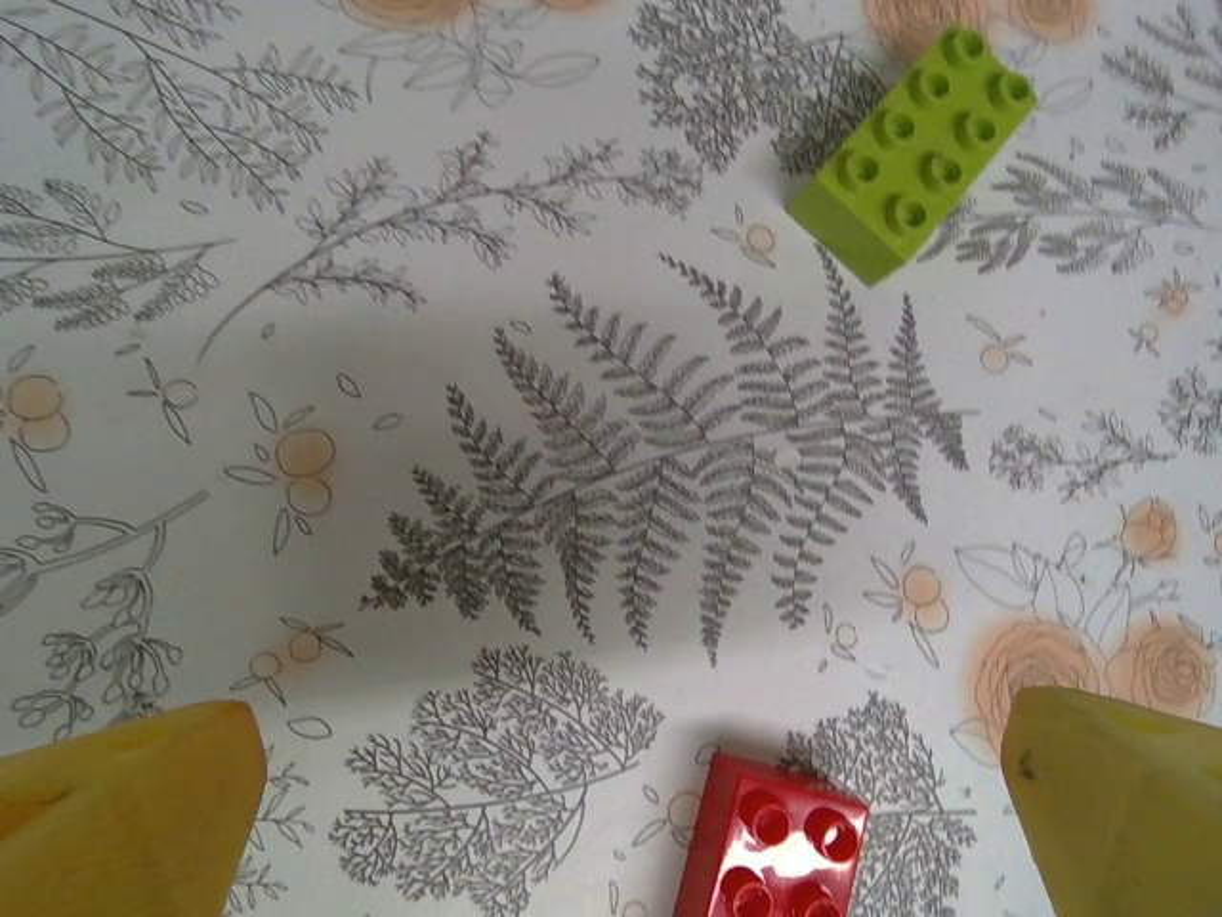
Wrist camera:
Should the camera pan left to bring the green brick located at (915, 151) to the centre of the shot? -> no
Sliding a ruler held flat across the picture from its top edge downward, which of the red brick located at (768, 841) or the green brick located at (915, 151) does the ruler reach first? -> the green brick
